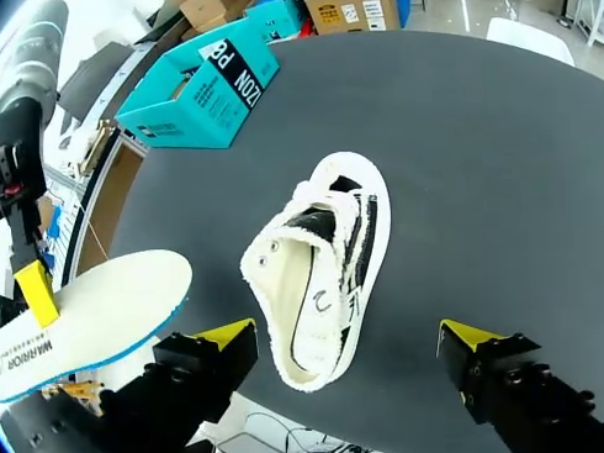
**Give an estimate of the distance between point (233,342) and point (297,440). In inches, please. Answer in JSON.**
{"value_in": 43.1}

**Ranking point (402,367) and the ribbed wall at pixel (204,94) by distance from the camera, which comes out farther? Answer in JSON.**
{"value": null}

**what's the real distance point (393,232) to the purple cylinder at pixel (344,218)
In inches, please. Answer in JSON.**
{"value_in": null}

